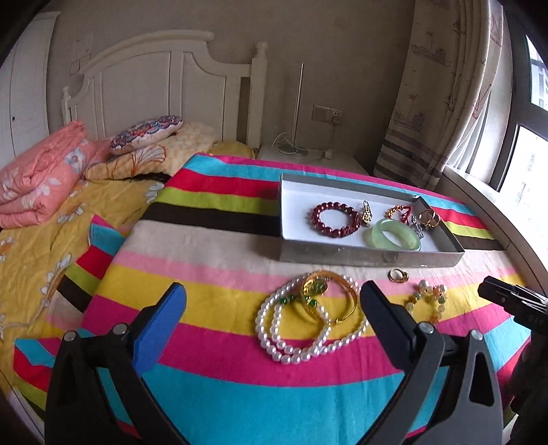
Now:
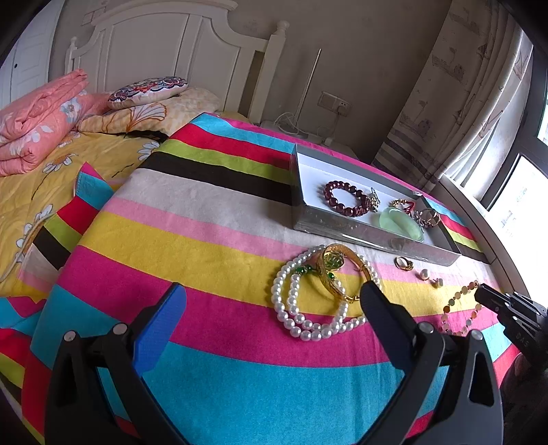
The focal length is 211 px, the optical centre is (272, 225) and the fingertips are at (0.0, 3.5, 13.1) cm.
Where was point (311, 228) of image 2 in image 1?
[296, 257]
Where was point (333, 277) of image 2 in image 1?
[316, 303]
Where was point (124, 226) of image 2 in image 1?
[131, 276]
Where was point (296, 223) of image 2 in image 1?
[281, 255]
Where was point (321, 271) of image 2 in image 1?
[303, 299]
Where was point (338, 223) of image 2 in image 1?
[323, 248]
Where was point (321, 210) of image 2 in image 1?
[299, 241]
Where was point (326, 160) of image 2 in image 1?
[315, 181]
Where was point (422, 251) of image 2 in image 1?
[420, 257]
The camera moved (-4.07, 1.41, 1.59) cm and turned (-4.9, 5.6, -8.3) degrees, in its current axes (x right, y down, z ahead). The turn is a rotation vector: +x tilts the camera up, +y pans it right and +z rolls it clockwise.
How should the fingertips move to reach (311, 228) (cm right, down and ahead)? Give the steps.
Same point in image 1: (296, 257)
Lens distortion: small
Without the rotation = (296, 257) rotated by (4.9, -5.6, 8.3) degrees = (272, 240)
Shift in x = 272 - 311 = -39 px
Pixels from centre = 272 - 272 = 0 px
Depth = (focal length * move right - pixels from centre * move ahead) / shift = (211 * (-4.07) - 0 * 1.59) / (-39) = (-858.77 - 0) / (-39) = -858.77 / (-39) = 22.0 cm
Right of the camera = (x - centre x) * depth / focal length = (311 - 272) * 22.0 / 211 = 4.1 cm
Down from the camera = (y - centre y) * depth / focal length = (228 - 225) * 22.0 / 211 = 0.3 cm
Offset = (right, down, depth) - fingertips = (4.1, 0.3, 22.0) - (0.0, 3.5, 13.1) = (4.1, -3.2, 8.9) cm
Between the fingers? no
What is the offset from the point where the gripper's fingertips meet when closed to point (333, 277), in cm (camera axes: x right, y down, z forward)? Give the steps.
Same point in image 1: (316, 303)
Lens distortion: small
Without the rotation = (316, 303) rotated by (4.9, -5.6, 8.3) degrees = (284, 286)
Shift in x = 284 - 333 = -49 px
Pixels from centre = 284 - 272 = 12 px
Depth = (focal length * move right - pixels from centre * move ahead) / shift = (211 * (-4.07) - 12 * 1.59) / (-49) = (-858.77 - 19.08) / (-49) = -877.85 / (-49) = 17.9 cm
Right of the camera ≈ 5.4 cm
Down from the camera ≈ 4.6 cm
Offset = (right, down, depth) - fingertips = (5.4, 4.6, 17.9) - (0.0, 3.5, 13.1) = (5.4, 1.1, 4.8) cm
Between the fingers? no
